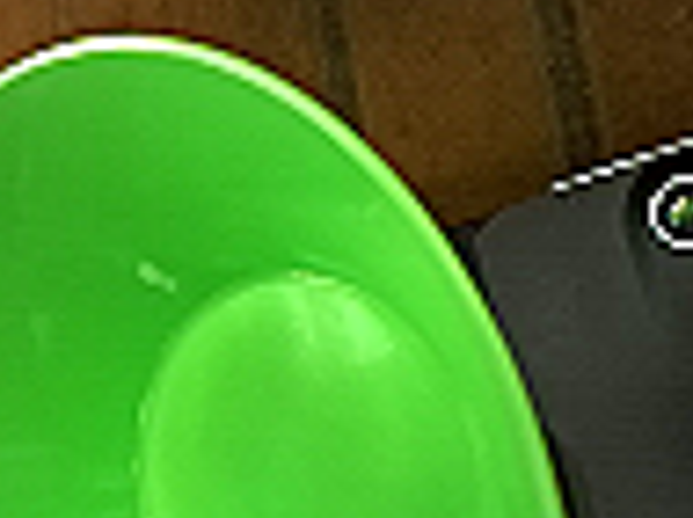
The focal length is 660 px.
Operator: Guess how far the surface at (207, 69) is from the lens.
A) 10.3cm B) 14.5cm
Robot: B)
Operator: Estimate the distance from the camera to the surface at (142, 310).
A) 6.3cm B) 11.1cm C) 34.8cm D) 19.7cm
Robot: D)
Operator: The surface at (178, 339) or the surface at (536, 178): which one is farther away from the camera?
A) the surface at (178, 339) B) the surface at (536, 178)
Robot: B)
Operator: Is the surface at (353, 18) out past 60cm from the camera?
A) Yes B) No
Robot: A)
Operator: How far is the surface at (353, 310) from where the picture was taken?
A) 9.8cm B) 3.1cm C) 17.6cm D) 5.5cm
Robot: C)
